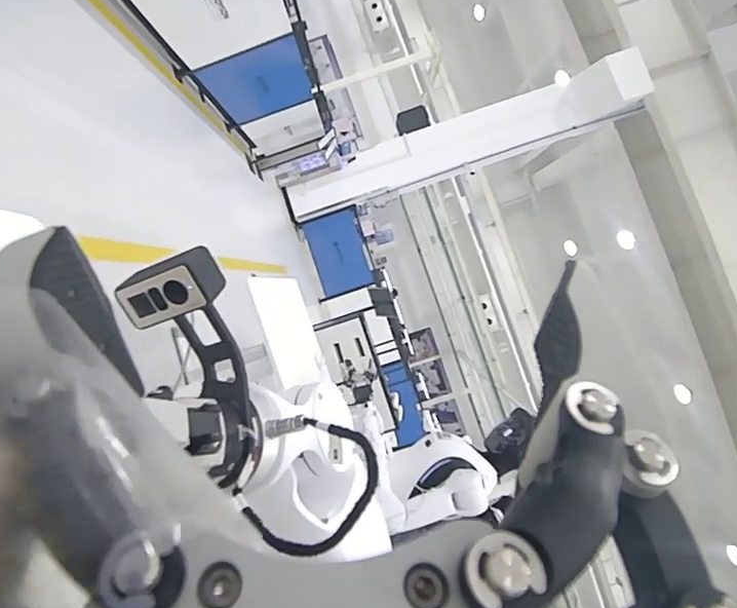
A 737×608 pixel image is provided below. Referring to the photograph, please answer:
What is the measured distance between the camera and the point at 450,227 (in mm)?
7179

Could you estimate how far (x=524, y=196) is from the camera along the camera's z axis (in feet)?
22.408

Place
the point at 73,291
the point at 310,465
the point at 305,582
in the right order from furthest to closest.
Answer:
the point at 310,465, the point at 73,291, the point at 305,582

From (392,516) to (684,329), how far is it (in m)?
5.200

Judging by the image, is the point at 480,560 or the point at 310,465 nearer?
the point at 480,560

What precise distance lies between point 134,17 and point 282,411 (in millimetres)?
3620

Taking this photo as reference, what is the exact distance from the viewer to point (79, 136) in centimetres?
198.5

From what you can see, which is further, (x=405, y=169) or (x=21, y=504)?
(x=405, y=169)

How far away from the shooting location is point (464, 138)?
5477 millimetres

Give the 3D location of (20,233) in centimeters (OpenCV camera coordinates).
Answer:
(-42.5, -8.3, 54.9)

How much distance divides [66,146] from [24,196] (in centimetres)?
45.6

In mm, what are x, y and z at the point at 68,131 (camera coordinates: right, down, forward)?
(-1280, -727, 1893)

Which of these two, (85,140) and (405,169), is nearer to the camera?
(85,140)

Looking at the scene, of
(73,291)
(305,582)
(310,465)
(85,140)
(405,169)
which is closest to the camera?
(305,582)

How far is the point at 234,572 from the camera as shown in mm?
65

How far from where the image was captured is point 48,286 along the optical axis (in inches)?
3.51

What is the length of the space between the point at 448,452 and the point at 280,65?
3.338 m

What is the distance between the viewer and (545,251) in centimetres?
688.6

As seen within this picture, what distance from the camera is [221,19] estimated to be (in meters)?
3.079

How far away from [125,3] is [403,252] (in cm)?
521.8

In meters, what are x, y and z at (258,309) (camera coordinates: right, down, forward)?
(-0.354, 0.017, 1.578)

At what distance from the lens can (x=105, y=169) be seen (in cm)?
215.1
